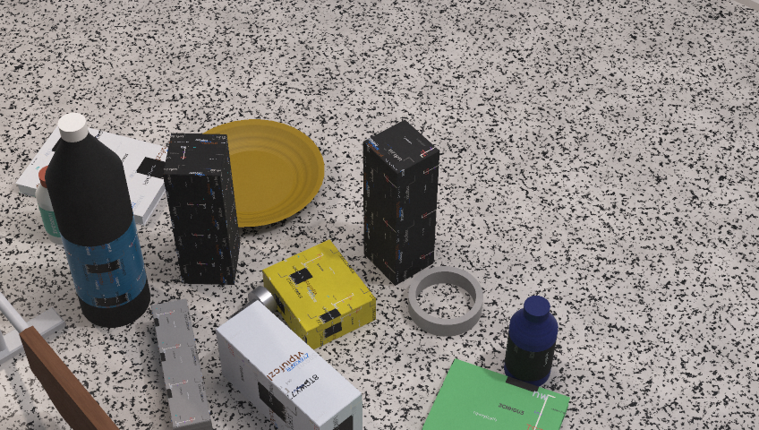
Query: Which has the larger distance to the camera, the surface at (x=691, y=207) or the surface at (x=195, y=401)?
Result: surface at (x=691, y=207)
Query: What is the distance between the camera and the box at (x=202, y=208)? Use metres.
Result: 1.50
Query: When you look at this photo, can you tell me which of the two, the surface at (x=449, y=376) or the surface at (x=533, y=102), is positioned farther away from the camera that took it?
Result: surface at (x=533, y=102)
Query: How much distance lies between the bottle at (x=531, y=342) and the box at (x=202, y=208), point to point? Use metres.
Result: 0.42
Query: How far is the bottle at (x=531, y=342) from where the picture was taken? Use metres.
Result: 1.43
